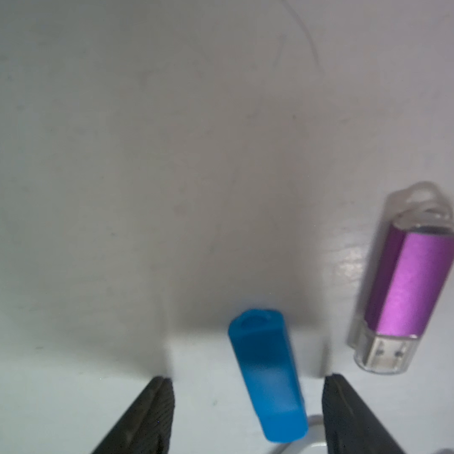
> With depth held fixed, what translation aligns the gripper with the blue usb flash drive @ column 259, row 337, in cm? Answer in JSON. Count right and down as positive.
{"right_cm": 0.2, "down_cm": -2.2}
